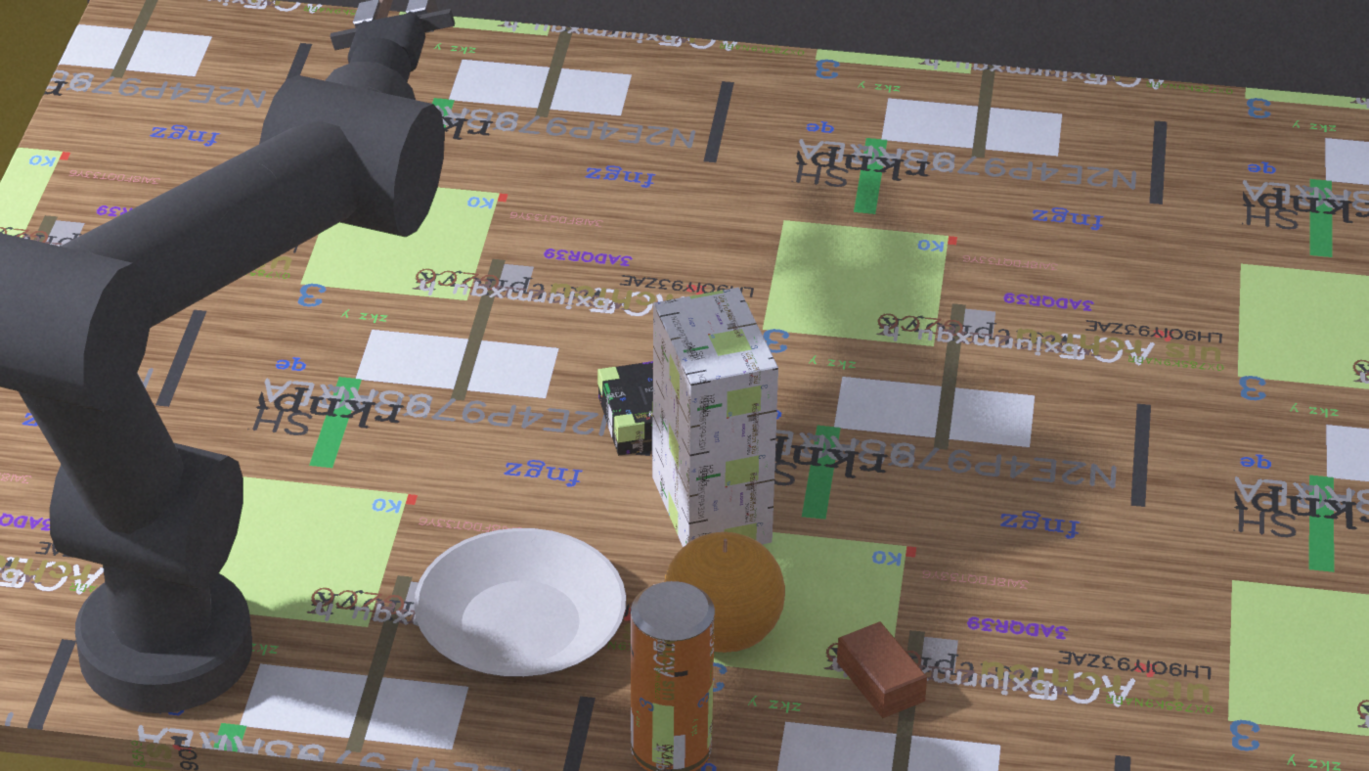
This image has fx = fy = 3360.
The estimated length of the block at pixel (881, 669) is 0.06 m.
The breadth of the block at pixel (881, 669) is about 0.04 m.
The longest side of the box at pixel (714, 416) is approximately 0.17 m.
The distance between the lens and the can is 2.13 m.
